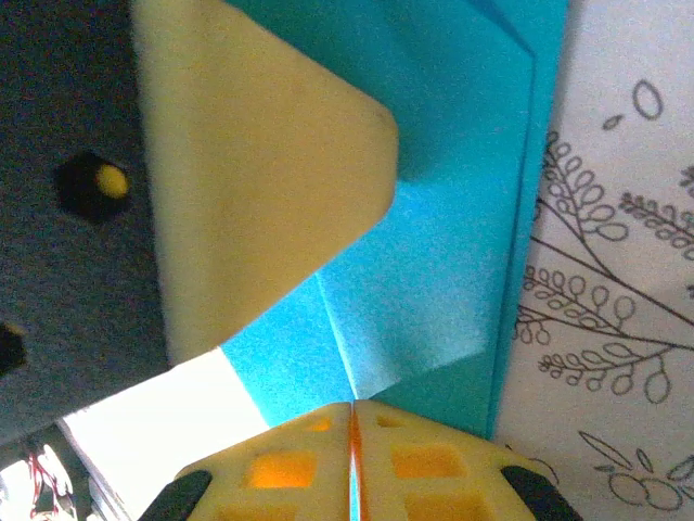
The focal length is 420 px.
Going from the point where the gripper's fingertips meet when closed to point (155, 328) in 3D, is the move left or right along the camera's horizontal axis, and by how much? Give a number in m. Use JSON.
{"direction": "left", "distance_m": 0.020}

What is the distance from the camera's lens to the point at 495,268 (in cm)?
6.5

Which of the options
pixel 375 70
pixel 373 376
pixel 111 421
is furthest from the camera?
pixel 111 421

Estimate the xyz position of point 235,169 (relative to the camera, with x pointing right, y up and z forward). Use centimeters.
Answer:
(-1.1, 0.9, 4.0)

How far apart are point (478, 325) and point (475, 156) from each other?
27 millimetres

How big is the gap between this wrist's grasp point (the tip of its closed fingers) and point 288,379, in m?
0.02

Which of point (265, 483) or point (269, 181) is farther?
point (265, 483)

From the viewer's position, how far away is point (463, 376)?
0.07 meters

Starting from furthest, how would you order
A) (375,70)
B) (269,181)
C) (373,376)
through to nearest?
(373,376) > (375,70) > (269,181)

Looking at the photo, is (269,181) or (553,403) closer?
(269,181)

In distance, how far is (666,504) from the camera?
60mm

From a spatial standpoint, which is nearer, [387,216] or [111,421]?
[387,216]

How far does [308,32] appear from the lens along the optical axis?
69 millimetres

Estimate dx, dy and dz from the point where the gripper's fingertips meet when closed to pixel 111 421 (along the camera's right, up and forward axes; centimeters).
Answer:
(-12.5, -4.8, 12.3)

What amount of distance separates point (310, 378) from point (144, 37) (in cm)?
7.9

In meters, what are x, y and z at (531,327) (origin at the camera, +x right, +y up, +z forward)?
(0.028, -0.010, 0.065)

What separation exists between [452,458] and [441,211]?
4.0 centimetres

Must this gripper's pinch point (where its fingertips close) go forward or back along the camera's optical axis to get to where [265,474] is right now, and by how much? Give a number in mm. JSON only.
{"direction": "back", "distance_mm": 24}

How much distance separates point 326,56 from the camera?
6.8 centimetres

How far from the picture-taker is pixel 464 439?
7.1 centimetres

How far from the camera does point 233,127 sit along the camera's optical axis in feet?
0.13

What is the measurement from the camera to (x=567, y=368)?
63mm

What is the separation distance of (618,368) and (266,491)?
52mm

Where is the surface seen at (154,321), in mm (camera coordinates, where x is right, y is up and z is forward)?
(-18, -6, 40)

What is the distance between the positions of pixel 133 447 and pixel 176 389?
79mm

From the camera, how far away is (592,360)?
6.1cm

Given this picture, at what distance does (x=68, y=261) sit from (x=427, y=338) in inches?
2.21
